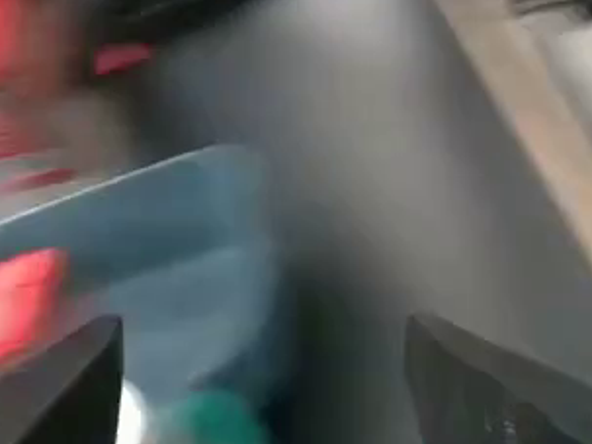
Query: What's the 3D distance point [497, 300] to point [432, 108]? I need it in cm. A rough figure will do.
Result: ~16 centimetres.
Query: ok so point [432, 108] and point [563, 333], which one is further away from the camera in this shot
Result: Point [432, 108].
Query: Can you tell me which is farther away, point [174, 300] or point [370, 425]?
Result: Point [174, 300].
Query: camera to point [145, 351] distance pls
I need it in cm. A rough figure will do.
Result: ~40 centimetres.
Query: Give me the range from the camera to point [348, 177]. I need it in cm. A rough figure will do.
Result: ~43 centimetres.
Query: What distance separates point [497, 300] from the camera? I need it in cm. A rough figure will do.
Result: ~34 centimetres.
